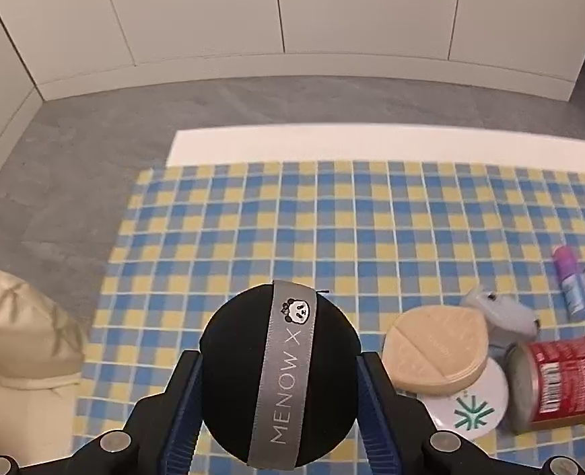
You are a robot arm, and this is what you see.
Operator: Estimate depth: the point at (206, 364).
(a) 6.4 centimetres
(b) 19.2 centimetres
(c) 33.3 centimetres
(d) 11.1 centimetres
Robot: d
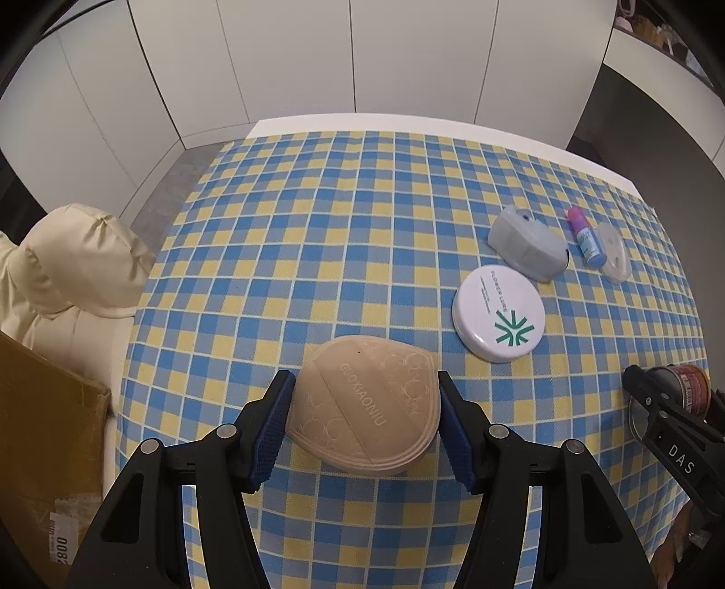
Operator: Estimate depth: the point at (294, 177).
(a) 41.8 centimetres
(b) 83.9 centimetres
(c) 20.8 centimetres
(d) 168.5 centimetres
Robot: c
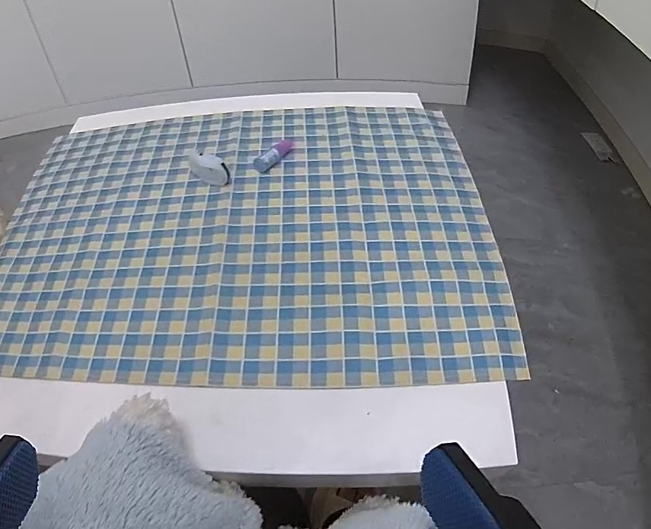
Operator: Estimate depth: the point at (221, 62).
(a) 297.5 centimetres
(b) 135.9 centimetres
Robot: b
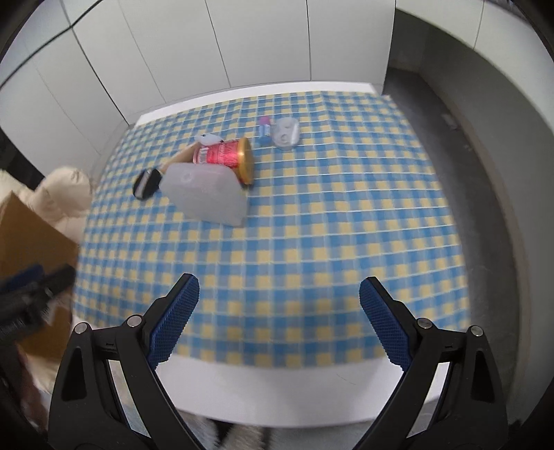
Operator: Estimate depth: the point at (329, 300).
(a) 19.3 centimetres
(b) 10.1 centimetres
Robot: a
